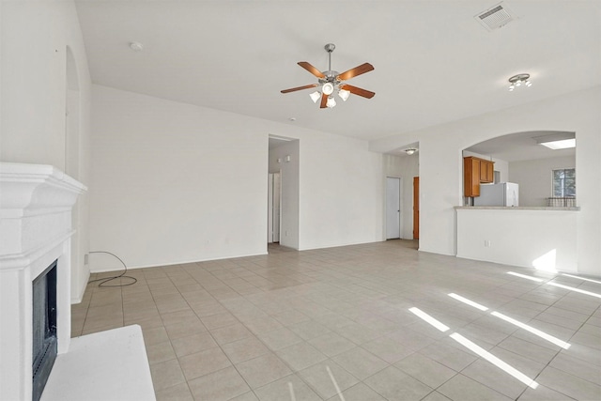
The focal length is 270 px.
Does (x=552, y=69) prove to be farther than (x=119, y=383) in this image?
Yes

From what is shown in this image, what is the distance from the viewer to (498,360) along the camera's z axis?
195 cm

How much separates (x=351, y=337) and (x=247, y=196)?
399 cm

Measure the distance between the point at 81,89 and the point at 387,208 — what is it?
25.7 ft

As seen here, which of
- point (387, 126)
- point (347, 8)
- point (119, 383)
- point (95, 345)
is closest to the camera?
point (119, 383)

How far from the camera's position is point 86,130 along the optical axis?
3.71 m

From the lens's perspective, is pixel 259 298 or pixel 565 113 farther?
pixel 565 113

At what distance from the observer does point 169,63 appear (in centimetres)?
359

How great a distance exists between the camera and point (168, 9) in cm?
261

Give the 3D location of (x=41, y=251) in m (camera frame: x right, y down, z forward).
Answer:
(-1.19, 0.23, 1.23)

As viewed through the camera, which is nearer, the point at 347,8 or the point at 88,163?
the point at 347,8

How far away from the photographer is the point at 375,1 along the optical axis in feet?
8.13

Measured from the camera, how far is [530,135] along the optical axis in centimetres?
651

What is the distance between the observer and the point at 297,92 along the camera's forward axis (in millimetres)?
4484

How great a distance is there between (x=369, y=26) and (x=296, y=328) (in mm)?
3126

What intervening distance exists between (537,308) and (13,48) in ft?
15.2

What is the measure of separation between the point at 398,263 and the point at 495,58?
11.6 ft

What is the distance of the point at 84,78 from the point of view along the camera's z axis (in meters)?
3.45

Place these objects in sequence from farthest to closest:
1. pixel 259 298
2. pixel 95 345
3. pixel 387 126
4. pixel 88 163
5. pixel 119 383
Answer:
pixel 387 126 > pixel 88 163 > pixel 259 298 > pixel 95 345 > pixel 119 383

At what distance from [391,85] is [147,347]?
4.53 meters

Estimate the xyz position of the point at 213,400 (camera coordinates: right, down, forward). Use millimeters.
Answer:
(-498, 1148, 1534)

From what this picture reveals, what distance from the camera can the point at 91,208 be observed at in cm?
418

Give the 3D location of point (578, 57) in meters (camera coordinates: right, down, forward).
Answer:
(3.56, -1.82, 3.42)
